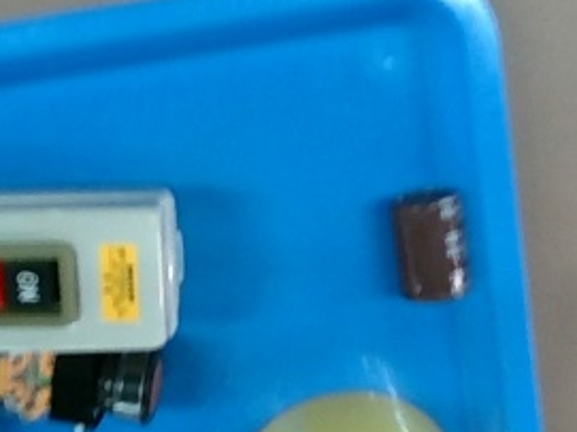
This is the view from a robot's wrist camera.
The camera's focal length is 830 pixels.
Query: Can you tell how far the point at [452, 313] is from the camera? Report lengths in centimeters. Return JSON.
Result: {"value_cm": 36.9}
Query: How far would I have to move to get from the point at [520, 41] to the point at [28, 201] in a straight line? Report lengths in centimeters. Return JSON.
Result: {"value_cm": 21.2}
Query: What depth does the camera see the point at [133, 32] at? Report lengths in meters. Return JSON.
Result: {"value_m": 0.320}
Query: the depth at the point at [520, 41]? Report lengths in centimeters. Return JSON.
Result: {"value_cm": 34.8}
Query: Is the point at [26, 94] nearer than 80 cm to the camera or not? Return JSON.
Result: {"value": true}
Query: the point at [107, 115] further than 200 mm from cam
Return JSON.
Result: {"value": true}
